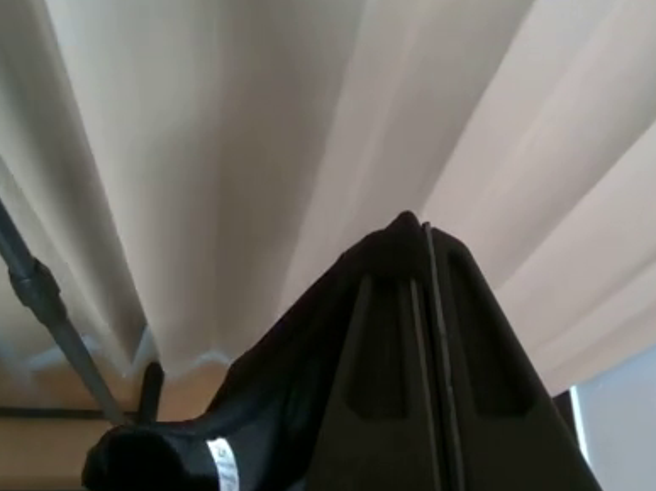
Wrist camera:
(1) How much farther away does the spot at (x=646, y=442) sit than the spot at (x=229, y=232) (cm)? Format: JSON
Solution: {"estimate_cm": 19.6}
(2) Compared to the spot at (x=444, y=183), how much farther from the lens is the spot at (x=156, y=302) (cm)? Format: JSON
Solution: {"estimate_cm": 28.5}
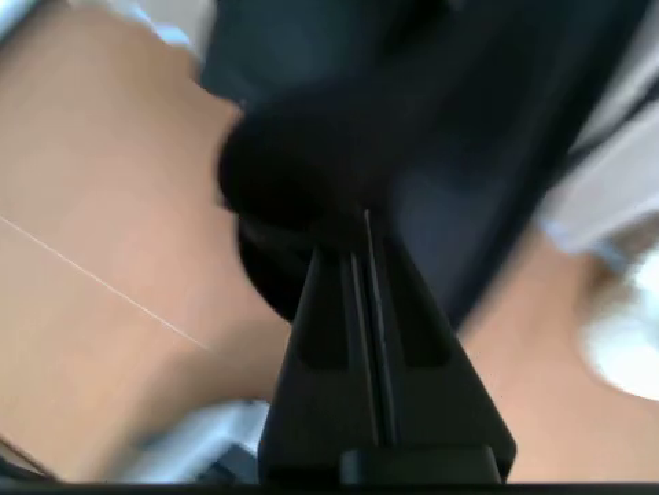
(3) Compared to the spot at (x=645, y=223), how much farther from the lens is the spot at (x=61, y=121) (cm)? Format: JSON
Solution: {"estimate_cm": 34.4}
